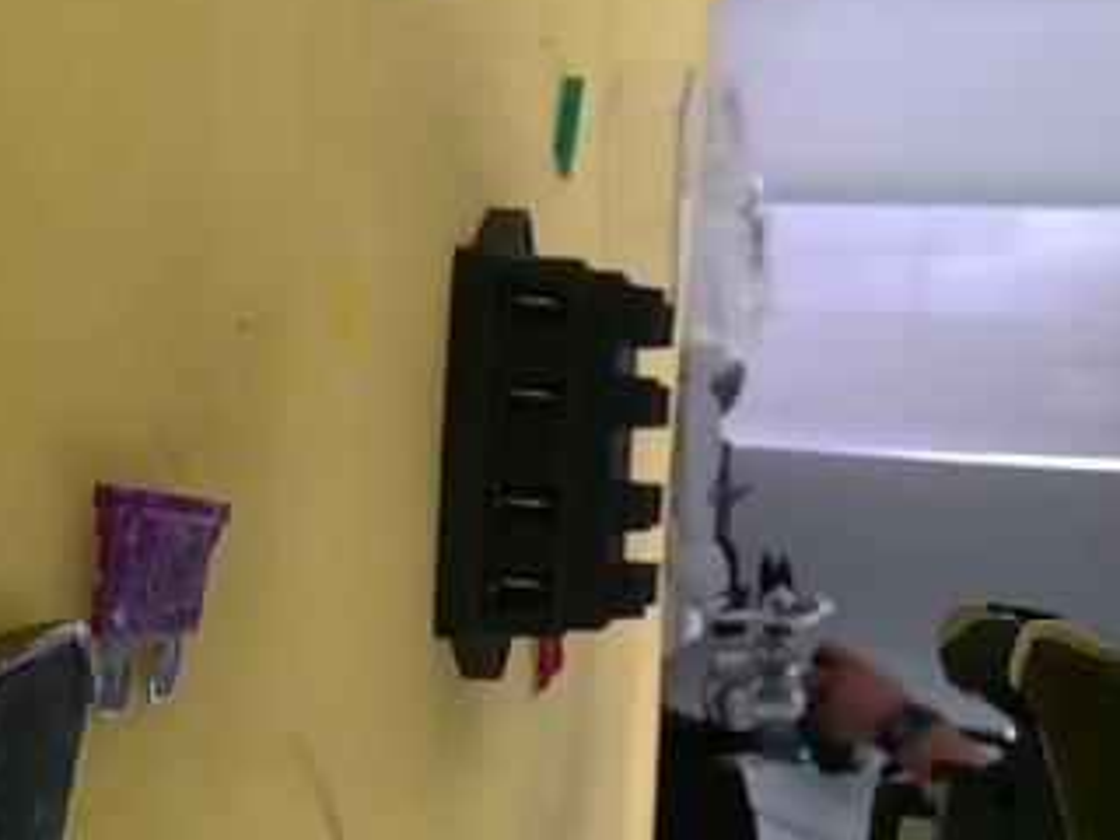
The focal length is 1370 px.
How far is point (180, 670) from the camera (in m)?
0.14
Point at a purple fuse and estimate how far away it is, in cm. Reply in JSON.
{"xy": [155, 558], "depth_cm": 12.9}
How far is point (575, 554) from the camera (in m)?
0.25
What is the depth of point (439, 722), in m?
0.26
